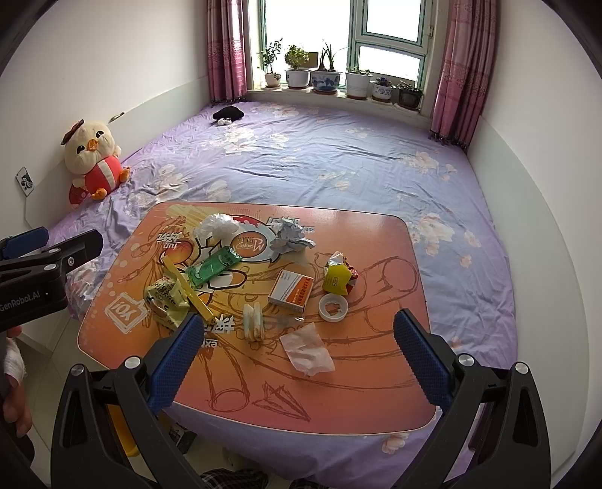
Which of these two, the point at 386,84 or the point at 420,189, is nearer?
the point at 420,189

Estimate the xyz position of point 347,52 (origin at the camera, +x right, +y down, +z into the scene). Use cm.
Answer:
(35.9, -148.7, 126.8)

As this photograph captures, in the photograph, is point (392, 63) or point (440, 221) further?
point (392, 63)

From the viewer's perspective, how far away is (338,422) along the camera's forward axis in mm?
207

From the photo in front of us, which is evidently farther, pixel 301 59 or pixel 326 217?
pixel 301 59

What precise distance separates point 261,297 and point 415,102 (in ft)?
5.616

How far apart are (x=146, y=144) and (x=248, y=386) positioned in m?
1.701

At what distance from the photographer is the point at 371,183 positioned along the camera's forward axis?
3.184 feet

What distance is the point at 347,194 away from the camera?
906 mm

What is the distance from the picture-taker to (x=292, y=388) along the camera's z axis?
0.238 meters

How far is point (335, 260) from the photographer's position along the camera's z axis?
1.098 ft

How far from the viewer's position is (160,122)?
4.194ft

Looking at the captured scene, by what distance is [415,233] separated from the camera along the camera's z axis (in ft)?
2.521

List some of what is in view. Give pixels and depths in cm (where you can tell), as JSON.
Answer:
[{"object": "yellow carton", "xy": [337, 278], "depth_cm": 30.8}, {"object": "green wrapper", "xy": [212, 264], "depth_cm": 35.0}, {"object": "yellow-green snack bag", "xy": [166, 300], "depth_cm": 27.9}, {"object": "white lid", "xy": [332, 306], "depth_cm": 31.2}, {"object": "clear wrapper", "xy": [308, 350]}, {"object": "orange cartoon-print table", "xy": [358, 390], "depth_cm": 23.3}]

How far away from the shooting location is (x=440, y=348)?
7.4 centimetres

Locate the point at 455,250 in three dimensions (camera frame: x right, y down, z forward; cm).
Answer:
(55.3, 0.8, 69.4)

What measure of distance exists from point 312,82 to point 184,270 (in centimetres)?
170.2

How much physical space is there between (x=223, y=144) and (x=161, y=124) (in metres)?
0.646
